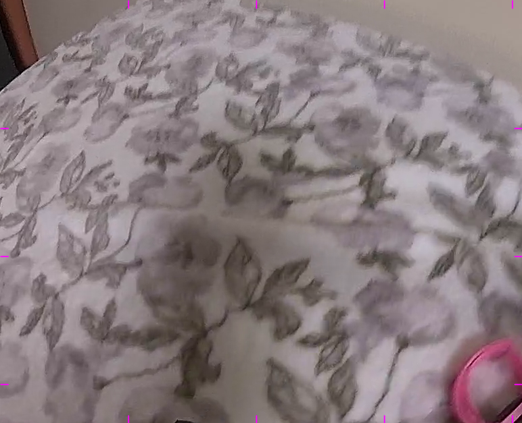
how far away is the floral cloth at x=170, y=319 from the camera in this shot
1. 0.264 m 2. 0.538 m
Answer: 1
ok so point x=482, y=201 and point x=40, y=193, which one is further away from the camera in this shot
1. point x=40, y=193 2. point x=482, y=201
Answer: 1
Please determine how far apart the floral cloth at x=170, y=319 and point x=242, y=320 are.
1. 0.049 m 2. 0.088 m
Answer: 1
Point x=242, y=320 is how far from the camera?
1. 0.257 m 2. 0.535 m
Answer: 1
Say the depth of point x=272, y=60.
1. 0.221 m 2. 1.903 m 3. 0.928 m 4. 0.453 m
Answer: 4
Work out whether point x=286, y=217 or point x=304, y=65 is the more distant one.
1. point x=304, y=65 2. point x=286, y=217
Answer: 1
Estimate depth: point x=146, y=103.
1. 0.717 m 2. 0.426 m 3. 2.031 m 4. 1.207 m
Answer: 2
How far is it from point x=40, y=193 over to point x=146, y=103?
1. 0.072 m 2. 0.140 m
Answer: 2
